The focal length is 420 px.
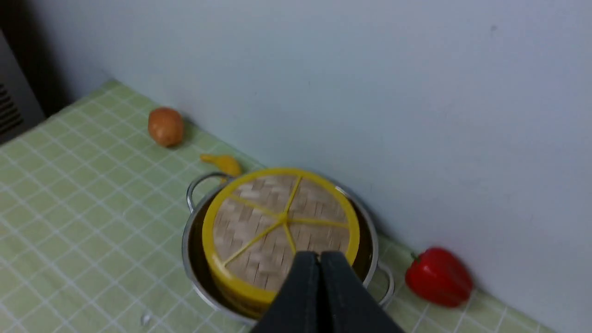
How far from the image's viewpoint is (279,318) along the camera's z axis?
0.082m

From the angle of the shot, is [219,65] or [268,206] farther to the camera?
[219,65]

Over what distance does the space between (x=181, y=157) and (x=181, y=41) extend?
0.218m

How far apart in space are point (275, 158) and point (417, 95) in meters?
0.336

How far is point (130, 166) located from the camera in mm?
793

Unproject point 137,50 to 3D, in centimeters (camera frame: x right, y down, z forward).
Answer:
(-33.4, -24.7, 84.2)

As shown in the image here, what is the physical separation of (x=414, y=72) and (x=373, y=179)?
0.203 metres

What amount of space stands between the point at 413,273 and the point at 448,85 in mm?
279

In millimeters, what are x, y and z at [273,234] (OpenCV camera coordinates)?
(-43, 83, 572)

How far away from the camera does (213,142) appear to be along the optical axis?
2.806 ft

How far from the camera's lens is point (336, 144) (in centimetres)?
65.4

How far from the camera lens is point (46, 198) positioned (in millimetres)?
723

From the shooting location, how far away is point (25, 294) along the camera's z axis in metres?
0.600

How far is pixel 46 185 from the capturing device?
744mm

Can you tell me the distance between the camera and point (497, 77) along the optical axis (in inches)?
17.33

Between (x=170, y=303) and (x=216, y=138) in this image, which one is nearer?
(x=170, y=303)

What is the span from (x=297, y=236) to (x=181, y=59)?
41.4 cm

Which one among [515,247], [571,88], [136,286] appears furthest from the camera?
[136,286]

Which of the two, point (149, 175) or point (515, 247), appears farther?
point (149, 175)

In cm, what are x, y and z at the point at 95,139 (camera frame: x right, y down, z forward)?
(-41.6, -6.9, 83.9)

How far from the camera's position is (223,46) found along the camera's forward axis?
26.59 inches

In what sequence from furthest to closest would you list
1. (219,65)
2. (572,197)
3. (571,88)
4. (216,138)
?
1. (216,138)
2. (219,65)
3. (572,197)
4. (571,88)

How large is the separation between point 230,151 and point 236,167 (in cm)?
7.8
